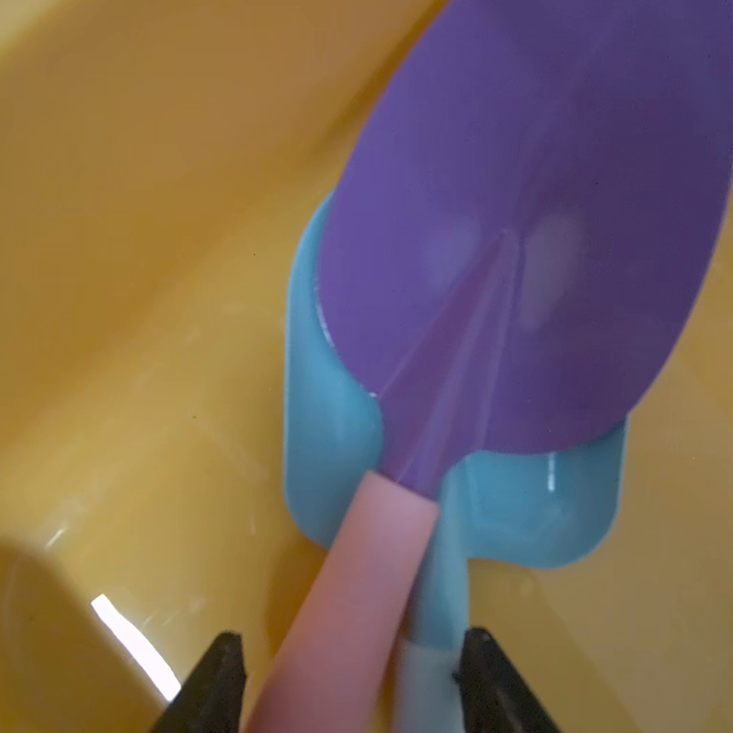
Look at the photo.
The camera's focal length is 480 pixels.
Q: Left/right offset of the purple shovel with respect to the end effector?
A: 3.1 centimetres to the right to line up with the purple shovel.
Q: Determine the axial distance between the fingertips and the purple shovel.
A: 3.9 centimetres more.
